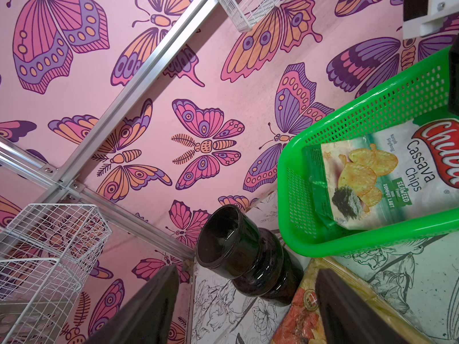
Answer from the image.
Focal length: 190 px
> how much do we translate the arm in the plane perpendicular to the gripper's axis to target the green basket seen at x=414, y=92
Tell me briefly.
About 11.0 inches right and 1.9 inches up.
> Could you work out how far sideways the hand has to go to line up with the black vase-like holder seen at x=240, y=250? Tell me briefly.
Probably 0.4 inches left.
> How deep is the green basket seen at x=414, y=92 relative to the fingertips, in the gripper's pointing direction? Tell me briefly.
Around 11.0 inches forward.
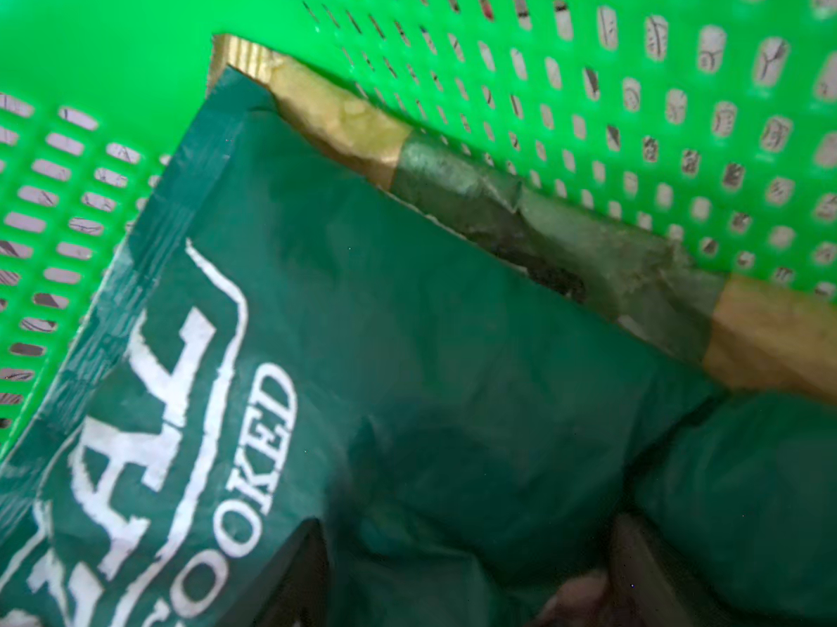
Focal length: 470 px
> how much do we translate the arm in the plane perpendicular to the gripper's axis to target the green basket seen at x=828, y=70
Tell me briefly.
About 1.7 inches right and 3.3 inches up.
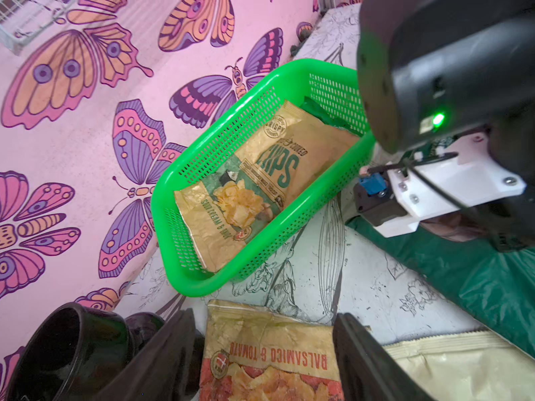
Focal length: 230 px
> how much do we translate the arm in the plane perpendicular to the gripper's axis to target the black vase seen at x=84, y=344
Tell me briefly.
About 6.1 inches left and 4.2 inches down.
